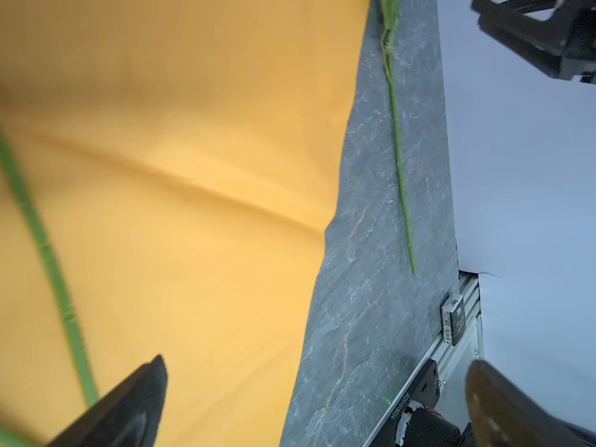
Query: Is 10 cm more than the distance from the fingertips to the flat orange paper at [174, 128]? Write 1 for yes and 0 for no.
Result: 0
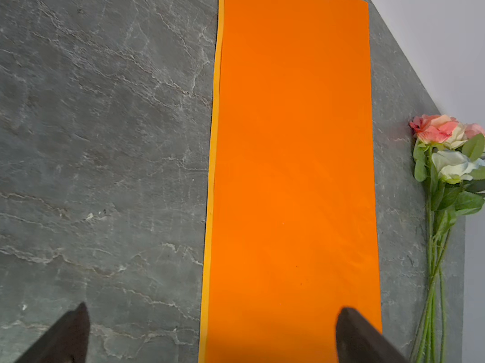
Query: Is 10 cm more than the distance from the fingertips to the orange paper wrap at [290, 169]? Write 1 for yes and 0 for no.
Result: 0
